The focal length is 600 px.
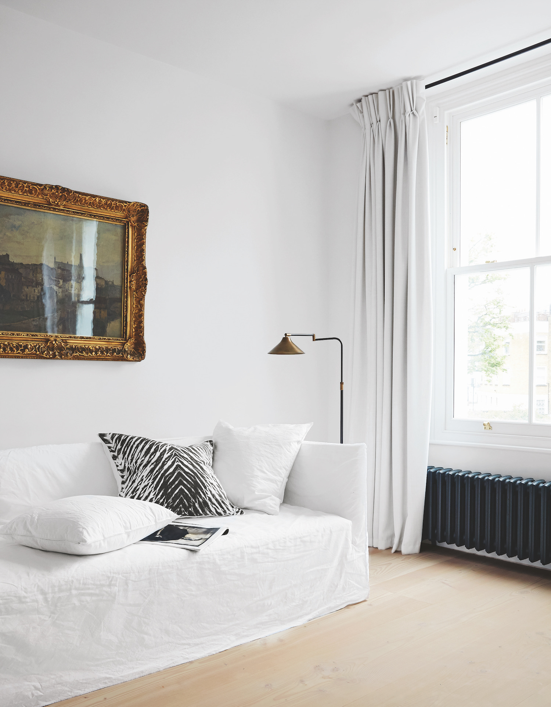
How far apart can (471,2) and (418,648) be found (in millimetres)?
2802

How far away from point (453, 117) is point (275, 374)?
1.94 metres

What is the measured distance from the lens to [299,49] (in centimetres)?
323

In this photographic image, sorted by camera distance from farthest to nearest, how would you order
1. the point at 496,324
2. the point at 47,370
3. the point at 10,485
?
1. the point at 496,324
2. the point at 47,370
3. the point at 10,485

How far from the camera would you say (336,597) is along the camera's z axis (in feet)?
8.43

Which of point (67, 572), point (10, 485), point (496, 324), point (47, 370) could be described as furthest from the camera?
point (496, 324)

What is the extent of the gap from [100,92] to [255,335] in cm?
159

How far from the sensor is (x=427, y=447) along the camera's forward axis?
3.48 meters

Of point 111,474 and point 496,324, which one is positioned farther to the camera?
point 496,324

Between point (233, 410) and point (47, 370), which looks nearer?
point (47, 370)

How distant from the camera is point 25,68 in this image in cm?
284

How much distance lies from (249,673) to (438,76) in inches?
129

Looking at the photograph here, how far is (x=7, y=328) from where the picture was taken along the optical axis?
2.73m

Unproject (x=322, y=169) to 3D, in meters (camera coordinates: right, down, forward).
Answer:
(0.33, -1.28, 4.17)

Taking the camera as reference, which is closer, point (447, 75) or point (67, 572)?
point (67, 572)

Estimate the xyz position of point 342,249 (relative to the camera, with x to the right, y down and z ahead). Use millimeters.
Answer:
(461, -713, 4098)

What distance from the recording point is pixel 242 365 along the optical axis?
366 centimetres

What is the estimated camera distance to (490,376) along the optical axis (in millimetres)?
3473

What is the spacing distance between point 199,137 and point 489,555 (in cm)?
291

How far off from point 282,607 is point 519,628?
0.95 m

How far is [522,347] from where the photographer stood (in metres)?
3.33

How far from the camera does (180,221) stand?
3396 millimetres

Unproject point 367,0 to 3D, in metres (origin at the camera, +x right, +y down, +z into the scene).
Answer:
(0.43, -1.64, 2.78)
